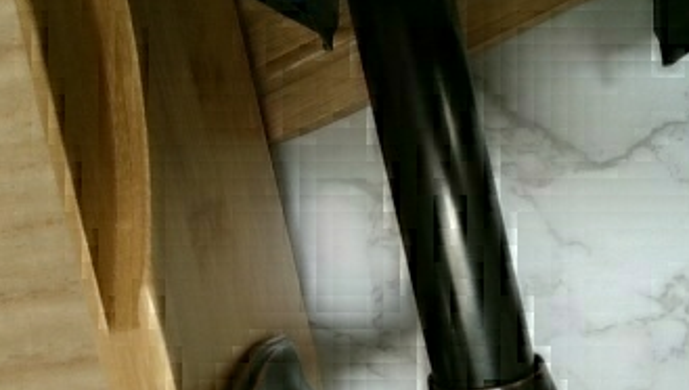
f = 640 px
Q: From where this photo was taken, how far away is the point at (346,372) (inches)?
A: 9.0 inches
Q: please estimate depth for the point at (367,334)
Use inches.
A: 8.9 inches
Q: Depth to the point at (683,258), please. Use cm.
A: 20.9 centimeters
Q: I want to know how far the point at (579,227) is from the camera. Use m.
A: 0.212 meters
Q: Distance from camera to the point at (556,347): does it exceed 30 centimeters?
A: No
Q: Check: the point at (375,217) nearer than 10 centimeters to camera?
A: No
